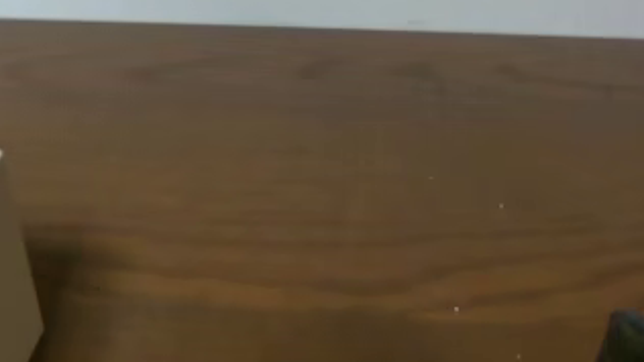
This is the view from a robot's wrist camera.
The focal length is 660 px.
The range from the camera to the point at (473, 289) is 35.0 cm.
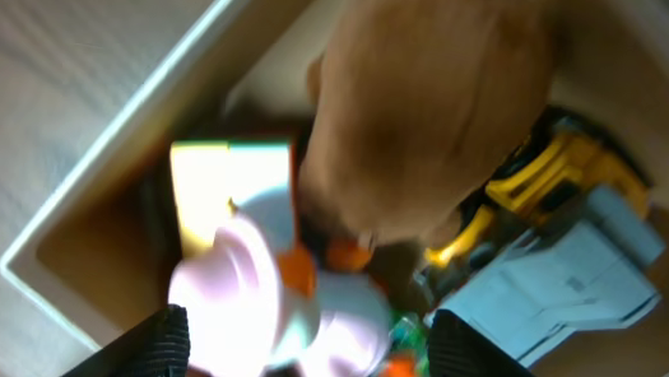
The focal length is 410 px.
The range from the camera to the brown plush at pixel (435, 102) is 12.9 cm.
